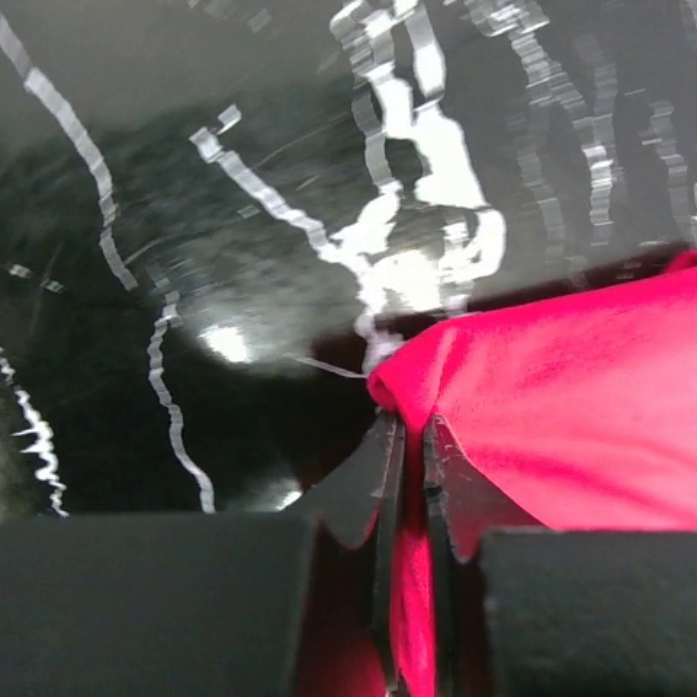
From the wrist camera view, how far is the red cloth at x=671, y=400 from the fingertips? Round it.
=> 11 cm
